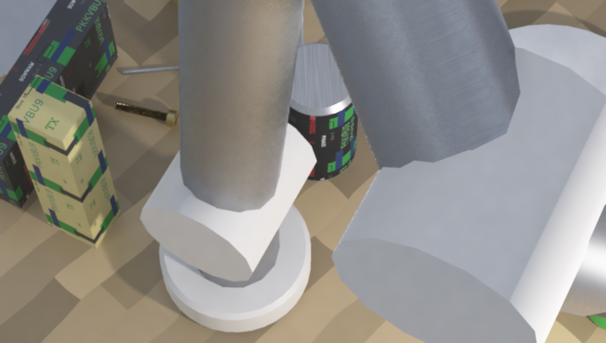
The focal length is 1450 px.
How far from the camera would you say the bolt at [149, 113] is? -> 1.233 meters.
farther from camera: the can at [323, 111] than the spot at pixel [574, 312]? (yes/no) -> Yes.
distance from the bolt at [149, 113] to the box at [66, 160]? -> 0.196 meters.
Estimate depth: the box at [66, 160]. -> 1.046 meters.
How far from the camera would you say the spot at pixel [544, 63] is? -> 0.584 meters.
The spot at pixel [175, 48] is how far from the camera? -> 1.274 meters.
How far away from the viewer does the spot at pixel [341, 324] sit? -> 1.159 meters.
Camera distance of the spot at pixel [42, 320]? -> 1.160 meters.
